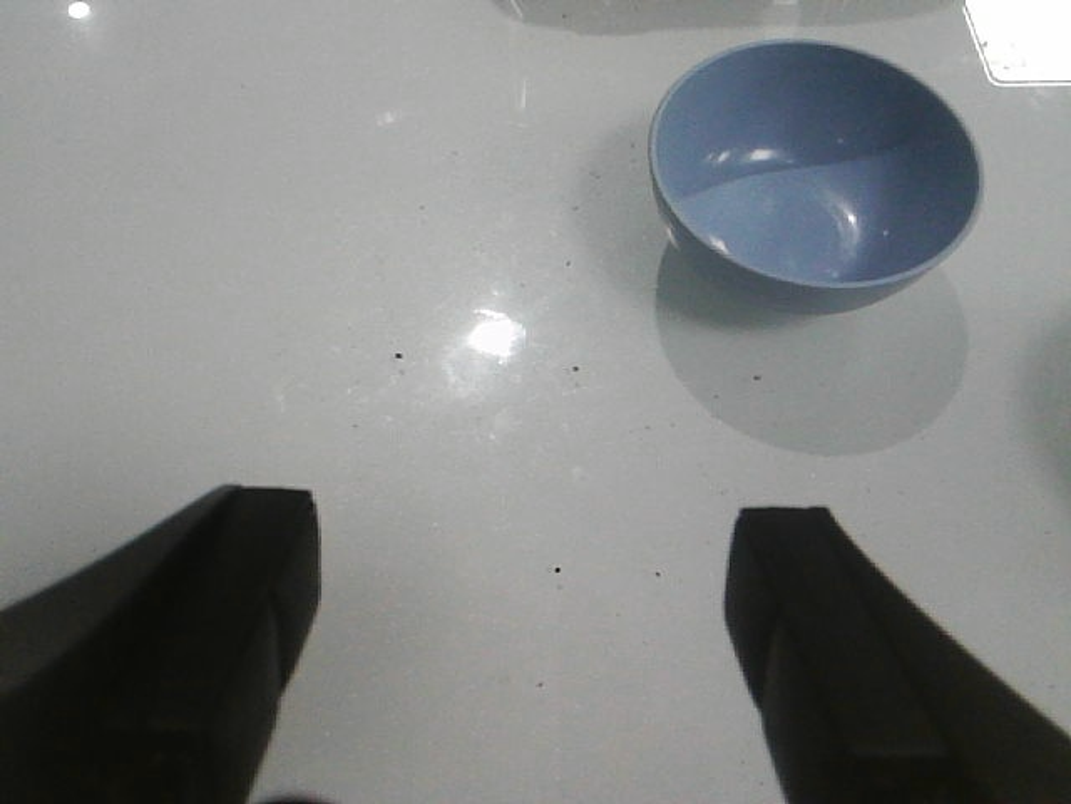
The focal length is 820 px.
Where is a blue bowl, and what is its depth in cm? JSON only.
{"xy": [815, 175], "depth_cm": 40.1}
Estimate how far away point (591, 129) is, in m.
0.428
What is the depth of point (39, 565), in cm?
31.8
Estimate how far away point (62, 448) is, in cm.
34.2
